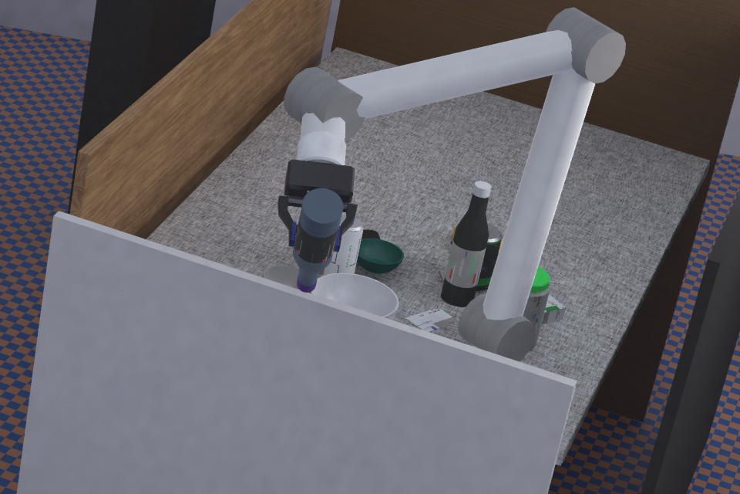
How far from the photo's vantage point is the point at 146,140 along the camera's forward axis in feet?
13.482

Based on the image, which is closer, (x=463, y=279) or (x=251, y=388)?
(x=251, y=388)

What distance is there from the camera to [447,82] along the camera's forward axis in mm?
3602

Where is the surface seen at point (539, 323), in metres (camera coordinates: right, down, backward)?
(0.293, 0.133, -4.040)

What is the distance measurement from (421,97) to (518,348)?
0.504 m

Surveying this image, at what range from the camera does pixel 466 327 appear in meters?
3.871

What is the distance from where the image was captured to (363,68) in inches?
196.87

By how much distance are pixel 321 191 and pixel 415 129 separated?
4.622 ft

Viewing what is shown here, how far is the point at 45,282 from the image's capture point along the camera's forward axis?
375.3cm

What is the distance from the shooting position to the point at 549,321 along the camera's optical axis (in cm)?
416.5

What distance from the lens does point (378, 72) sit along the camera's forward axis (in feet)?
11.828

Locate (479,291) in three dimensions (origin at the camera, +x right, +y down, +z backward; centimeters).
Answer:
(19.7, 8.0, -421.4)

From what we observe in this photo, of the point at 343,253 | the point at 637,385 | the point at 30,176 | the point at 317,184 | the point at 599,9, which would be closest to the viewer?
the point at 317,184

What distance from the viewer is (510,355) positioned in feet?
12.656

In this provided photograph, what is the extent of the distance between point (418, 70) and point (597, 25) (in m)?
0.291

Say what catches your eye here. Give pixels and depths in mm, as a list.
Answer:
- bowl (379, 255): 4252 mm
- bottle (468, 250): 4103 mm

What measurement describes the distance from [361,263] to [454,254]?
0.180 meters
